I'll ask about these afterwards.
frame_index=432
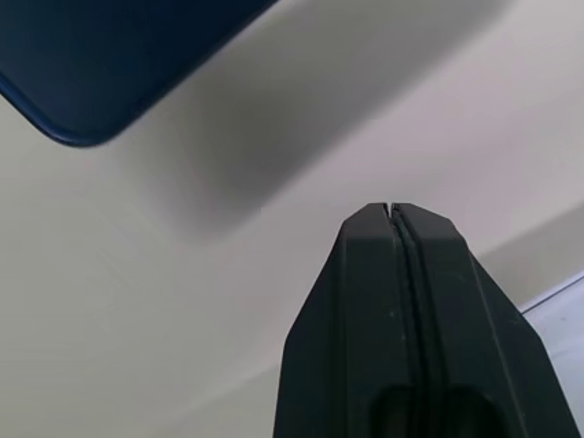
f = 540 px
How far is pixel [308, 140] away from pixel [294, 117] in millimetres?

About 10 mm.

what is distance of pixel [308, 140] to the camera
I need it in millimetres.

Approximately 183 mm.

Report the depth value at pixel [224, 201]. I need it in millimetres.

About 173 mm from the camera.

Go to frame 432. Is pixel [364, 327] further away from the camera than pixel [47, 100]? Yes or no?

no

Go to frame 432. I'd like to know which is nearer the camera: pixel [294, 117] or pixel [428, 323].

Looks like pixel [428, 323].

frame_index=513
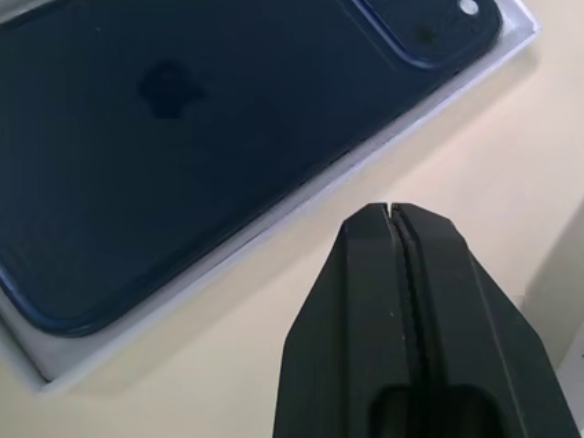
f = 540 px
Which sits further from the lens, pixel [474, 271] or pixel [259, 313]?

Pixel [259, 313] lies farther out.

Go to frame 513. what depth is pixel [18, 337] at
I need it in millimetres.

130 mm, roughly.

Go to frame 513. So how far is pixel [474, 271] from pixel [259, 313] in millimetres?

Best guess: 77 mm.

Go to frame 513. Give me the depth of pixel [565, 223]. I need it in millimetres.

162 mm or so.

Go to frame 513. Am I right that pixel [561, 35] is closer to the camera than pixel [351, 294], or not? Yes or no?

no

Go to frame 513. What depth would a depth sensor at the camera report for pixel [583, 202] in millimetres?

About 165 mm from the camera.

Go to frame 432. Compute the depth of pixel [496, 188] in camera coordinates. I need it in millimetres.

I'd say 177 mm.

